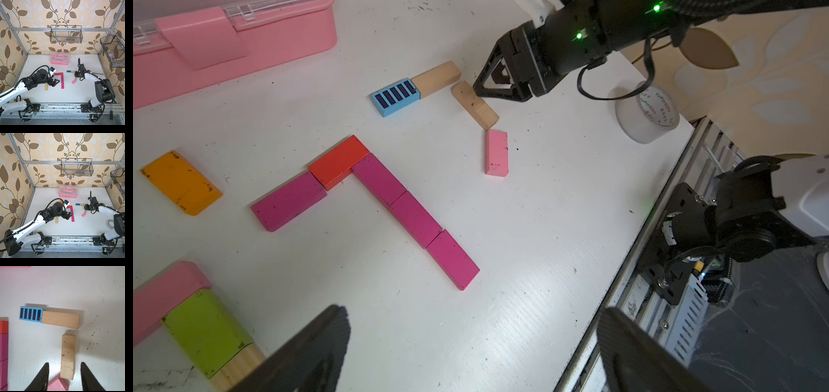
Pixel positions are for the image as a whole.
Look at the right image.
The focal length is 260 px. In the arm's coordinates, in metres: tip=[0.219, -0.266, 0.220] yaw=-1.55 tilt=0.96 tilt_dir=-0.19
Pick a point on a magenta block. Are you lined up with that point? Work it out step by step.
Magenta block: pixel (287, 200)
Going straight down, the gripper lands at: (418, 313)
Offset right in the image ≈ -0.141 m
Offset up in the image ≈ 0.094 m
Image right, in the arm's axes = (cos(yaw), sin(yaw)) = (cos(-1.55), sin(-1.55)) = (0.021, -1.000)
Image up, in the arm's axes = (-sin(yaw), cos(yaw)) = (1.000, 0.021)
Move = offset right × image right + offset up × image up = -0.141 × (0.021, -1.000) + 0.094 × (1.000, 0.021) = (0.091, 0.143) m
New position = tip + move = (0.219, -0.266) + (0.091, 0.143) = (0.310, -0.123) m
Length of the move = √(0.091² + 0.143²) = 0.169 m
Lined up (within 0.02 m)? 0.169 ≥ 0.02, so no
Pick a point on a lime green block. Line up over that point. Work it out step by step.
Lime green block: pixel (205, 331)
Going straight down, the gripper lands at: (418, 313)
Offset right in the image ≈ -0.170 m
Offset up in the image ≈ -0.012 m
Image right, in the arm's axes = (cos(yaw), sin(yaw)) = (cos(-1.55), sin(-1.55)) = (0.021, -1.000)
Image up, in the arm's axes = (-sin(yaw), cos(yaw)) = (1.000, 0.021)
Move = offset right × image right + offset up × image up = -0.170 × (0.021, -1.000) + (-0.012) × (1.000, 0.021) = (-0.016, 0.170) m
New position = tip + move = (0.219, -0.266) + (-0.016, 0.170) = (0.203, -0.096) m
Length of the move = √((-0.016)² + 0.170²) = 0.171 m
Lined up before the move (within 0.02 m)? 0.171 ≥ 0.02, so no
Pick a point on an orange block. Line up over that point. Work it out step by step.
Orange block: pixel (182, 182)
Going straight down, the gripper lands at: (418, 313)
Offset right in the image ≈ -0.228 m
Offset up in the image ≈ 0.102 m
Image right, in the arm's axes = (cos(yaw), sin(yaw)) = (cos(-1.55), sin(-1.55)) = (0.021, -1.000)
Image up, in the arm's axes = (-sin(yaw), cos(yaw)) = (1.000, 0.021)
Move = offset right × image right + offset up × image up = -0.228 × (0.021, -1.000) + 0.102 × (1.000, 0.021) = (0.097, 0.230) m
New position = tip + move = (0.219, -0.266) + (0.097, 0.230) = (0.316, -0.036) m
Length of the move = √(0.097² + 0.230²) = 0.250 m
Lined up before the move (within 0.02 m)? 0.250 ≥ 0.02, so no
